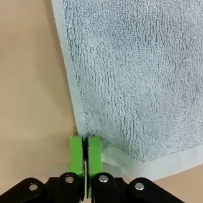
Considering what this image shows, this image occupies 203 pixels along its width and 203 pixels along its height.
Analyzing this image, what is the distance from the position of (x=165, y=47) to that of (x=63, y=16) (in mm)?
63

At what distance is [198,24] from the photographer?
126 millimetres

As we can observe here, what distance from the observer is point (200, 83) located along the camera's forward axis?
0.142 metres

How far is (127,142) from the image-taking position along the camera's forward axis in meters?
0.145

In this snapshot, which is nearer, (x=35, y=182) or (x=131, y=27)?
(x=35, y=182)

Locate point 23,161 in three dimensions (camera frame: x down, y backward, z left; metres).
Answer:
(0.046, -0.163, 0.059)

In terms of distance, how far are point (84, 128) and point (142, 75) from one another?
0.161ft

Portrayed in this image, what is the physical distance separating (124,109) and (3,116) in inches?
3.20

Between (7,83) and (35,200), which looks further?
(7,83)

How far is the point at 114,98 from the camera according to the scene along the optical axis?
0.136m

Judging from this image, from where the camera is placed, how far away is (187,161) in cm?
16.0

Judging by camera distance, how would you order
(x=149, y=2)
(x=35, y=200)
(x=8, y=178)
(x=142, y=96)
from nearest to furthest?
(x=35, y=200) < (x=149, y=2) < (x=142, y=96) < (x=8, y=178)

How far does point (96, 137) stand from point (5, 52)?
3.01 inches

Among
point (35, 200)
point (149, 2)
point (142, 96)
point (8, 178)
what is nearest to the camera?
point (35, 200)

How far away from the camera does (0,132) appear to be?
0.494ft

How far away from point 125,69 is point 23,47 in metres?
0.063

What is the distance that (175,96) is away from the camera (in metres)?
0.145

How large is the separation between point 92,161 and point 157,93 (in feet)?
0.196

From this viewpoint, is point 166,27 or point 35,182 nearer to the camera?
point 35,182

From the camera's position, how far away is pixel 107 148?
0.147 metres

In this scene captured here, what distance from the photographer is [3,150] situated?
15.8 cm

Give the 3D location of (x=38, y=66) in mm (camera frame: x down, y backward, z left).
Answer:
(-21, -132, 38)

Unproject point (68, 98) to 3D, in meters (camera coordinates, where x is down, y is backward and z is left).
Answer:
(-0.002, -0.141, 0.021)
